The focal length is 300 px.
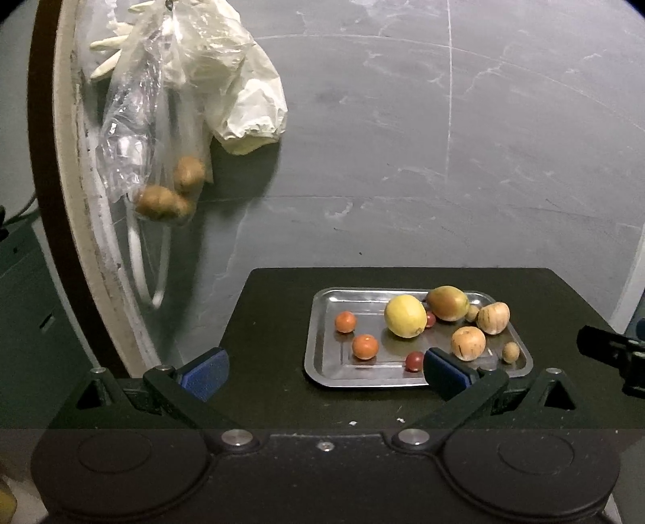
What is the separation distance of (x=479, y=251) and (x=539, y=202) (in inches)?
7.41

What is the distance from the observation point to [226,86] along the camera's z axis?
364 mm

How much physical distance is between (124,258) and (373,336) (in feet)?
1.731

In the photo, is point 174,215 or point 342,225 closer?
point 174,215

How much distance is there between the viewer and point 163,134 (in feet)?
1.190

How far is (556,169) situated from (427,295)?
0.449 metres

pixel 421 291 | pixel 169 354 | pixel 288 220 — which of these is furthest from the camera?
pixel 169 354

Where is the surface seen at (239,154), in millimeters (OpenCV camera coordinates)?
(-137, -217, 469)

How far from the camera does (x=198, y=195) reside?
0.452 m

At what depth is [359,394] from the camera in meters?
0.335

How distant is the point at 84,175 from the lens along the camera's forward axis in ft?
1.420

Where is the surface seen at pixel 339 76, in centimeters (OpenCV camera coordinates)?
(2.9, -35.7, 44.3)

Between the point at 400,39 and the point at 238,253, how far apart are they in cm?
51.8

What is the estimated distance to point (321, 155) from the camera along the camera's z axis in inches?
20.05

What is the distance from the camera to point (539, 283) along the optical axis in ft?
1.788

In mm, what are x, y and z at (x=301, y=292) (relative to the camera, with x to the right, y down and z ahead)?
(-35, 11, 519)

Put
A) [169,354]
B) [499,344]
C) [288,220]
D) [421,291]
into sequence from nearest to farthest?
[499,344] < [421,291] < [288,220] < [169,354]

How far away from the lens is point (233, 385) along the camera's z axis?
0.343 m

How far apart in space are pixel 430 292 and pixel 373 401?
199 mm

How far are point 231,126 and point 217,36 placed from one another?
0.488 feet

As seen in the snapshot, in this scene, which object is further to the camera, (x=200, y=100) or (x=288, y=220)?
(x=288, y=220)

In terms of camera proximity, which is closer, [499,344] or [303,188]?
[499,344]

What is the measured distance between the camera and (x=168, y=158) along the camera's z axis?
389 millimetres
